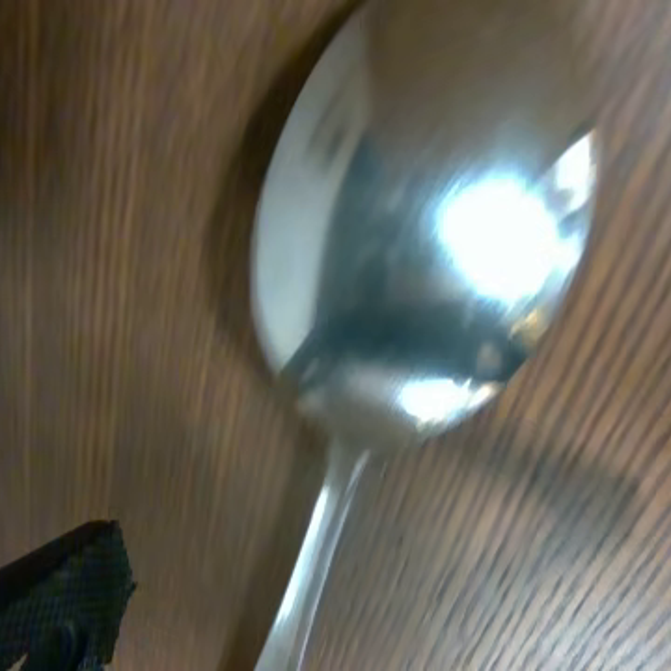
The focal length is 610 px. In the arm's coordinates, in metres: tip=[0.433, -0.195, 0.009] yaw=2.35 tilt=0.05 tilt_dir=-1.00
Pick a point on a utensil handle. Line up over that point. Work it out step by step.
Utensil handle: pixel (291, 636)
Going straight down, the gripper lands at: (415, 494)
Offset right in the image ≈ -0.026 m
Offset up in the image ≈ -0.038 m
Image right, in the arm's axes = (cos(yaw), sin(yaw)) = (cos(2.35), sin(2.35)) = (-0.703, 0.711)
Image up, in the arm's axes = (-sin(yaw), cos(yaw)) = (-0.711, -0.703)
Move = offset right × image right + offset up × image up = -0.026 × (-0.703, 0.711) + (-0.038) × (-0.711, -0.703) = (0.045, 0.008) m
Goal = tip + move = (0.433, -0.195) + (0.045, 0.008) = (0.478, -0.187) m
Distance to move = √(0.045² + 0.008²) = 0.046 m
Lined up before moving (within 0.02 m)? 0.046 ≥ 0.02, so no
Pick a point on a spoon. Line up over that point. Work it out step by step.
Spoon: pixel (424, 217)
Going straight down, the gripper lands at: (415, 494)
Offset right in the image ≈ 0.001 m
Offset up in the image ≈ 0.051 m
Image right, in the arm's axes = (cos(yaw), sin(yaw)) = (cos(2.35), sin(2.35)) = (-0.703, 0.711)
Image up, in the arm's axes = (-sin(yaw), cos(yaw)) = (-0.711, -0.703)
Move = offset right × image right + offset up × image up = 0.001 × (-0.703, 0.711) + 0.051 × (-0.711, -0.703) = (-0.037, -0.035) m
Goal = tip + move = (0.433, -0.195) + (-0.037, -0.035) = (0.396, -0.230) m
Distance to move = √((-0.037)² + (-0.035)²) = 0.051 m
Lined up before moving (within 0.02 m)? 0.051 ≥ 0.02, so no
